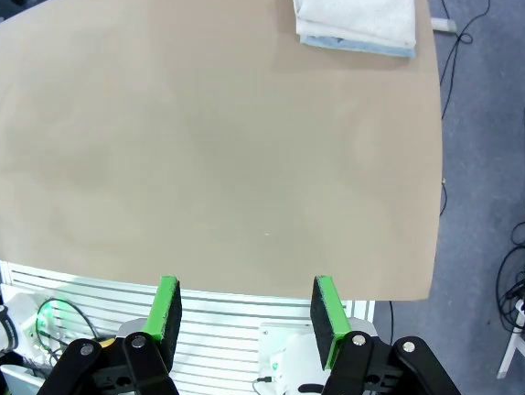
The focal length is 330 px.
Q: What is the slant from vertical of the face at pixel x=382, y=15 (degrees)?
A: 84°
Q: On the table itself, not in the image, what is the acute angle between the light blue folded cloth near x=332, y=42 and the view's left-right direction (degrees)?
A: 6°
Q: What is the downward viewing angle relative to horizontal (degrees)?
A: 80°
